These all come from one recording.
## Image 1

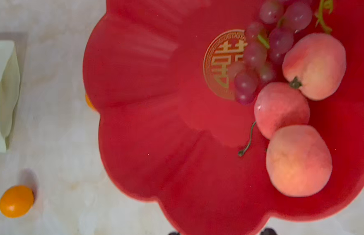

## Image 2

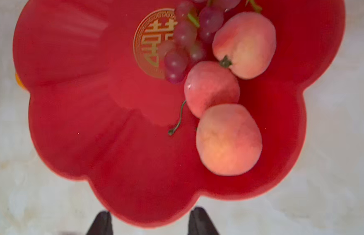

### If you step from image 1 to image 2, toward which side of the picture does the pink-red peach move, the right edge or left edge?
left edge

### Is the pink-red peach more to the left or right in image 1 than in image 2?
right

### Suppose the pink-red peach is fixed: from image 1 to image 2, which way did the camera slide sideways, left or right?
right

